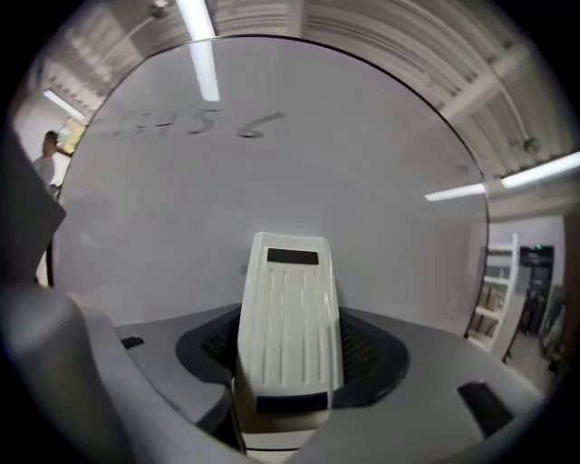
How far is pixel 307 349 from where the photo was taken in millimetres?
61

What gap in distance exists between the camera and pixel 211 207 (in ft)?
0.330

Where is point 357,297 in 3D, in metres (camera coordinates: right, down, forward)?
(0.059, 0.058, 0.107)

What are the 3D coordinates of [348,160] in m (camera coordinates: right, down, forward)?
(0.055, -0.068, 0.115)

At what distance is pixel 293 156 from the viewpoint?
11.0 cm

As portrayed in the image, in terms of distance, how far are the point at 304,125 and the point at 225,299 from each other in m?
0.174

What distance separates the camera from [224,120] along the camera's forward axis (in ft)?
0.348

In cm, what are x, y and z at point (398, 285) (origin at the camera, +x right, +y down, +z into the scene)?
(11.0, 5.4, 11.3)

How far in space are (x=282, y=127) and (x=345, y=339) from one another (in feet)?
0.576

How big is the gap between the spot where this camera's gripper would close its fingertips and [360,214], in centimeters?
9.8

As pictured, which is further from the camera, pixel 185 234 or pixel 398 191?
pixel 398 191

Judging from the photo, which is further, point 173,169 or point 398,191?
point 398,191

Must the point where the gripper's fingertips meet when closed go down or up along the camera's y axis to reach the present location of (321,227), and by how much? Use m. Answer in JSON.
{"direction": "up", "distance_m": 0.057}

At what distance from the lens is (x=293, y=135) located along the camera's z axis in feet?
0.366

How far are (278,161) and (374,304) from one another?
0.156m

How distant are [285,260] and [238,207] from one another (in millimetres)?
56

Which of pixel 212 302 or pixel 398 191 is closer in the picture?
pixel 212 302

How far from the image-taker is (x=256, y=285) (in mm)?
78

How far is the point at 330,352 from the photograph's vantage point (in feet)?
0.199

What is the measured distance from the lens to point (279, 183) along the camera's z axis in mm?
107

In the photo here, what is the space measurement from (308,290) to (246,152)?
119 mm

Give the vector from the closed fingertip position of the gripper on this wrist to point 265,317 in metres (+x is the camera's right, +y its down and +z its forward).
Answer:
(-0.007, -0.006, -0.038)

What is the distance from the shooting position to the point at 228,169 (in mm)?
104

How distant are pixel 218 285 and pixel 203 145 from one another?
126 mm

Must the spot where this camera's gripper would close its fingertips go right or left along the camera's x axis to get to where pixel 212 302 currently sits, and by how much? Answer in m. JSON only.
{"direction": "left", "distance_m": 0.056}
